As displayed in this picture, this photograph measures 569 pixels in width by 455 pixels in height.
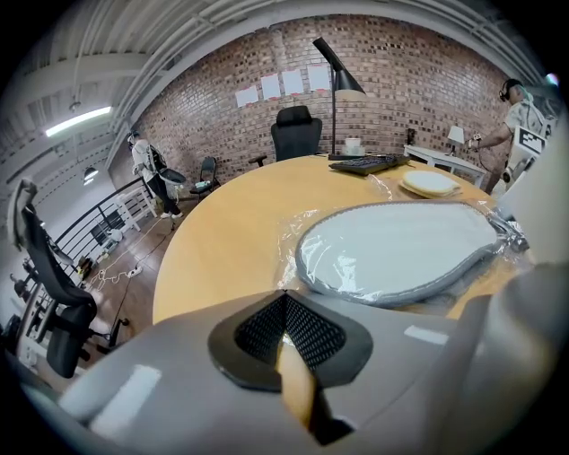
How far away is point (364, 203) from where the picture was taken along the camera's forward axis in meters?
0.22

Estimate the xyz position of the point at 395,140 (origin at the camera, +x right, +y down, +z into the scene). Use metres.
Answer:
(1.317, -1.032, 1.169)

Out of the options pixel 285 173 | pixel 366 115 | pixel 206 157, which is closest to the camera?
pixel 285 173

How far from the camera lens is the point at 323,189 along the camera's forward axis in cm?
28.6

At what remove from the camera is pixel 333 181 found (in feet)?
1.04

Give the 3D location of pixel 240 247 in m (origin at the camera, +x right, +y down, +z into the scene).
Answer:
(-0.060, 0.027, 0.177)

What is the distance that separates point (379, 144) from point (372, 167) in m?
1.55

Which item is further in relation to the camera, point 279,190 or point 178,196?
point 178,196

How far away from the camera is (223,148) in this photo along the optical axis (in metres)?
1.84

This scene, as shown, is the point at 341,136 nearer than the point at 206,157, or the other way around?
the point at 341,136

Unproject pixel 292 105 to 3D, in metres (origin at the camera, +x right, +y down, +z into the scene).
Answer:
(0.093, -1.451, 1.278)

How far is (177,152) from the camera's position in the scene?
2059 millimetres

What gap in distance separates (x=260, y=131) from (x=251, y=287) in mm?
1992

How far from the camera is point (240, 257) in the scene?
6.39 inches

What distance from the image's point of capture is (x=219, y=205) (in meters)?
0.31

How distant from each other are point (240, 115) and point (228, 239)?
207.6 cm

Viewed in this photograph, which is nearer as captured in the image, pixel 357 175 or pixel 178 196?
pixel 357 175

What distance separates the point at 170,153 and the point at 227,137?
63.54 inches

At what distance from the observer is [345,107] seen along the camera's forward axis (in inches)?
44.94

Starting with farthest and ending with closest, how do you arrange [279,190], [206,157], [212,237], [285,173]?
1. [206,157]
2. [285,173]
3. [279,190]
4. [212,237]

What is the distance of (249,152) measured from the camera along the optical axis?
1786 millimetres

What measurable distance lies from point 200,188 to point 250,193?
1995 millimetres

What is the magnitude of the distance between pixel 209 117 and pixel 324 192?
238.7 cm
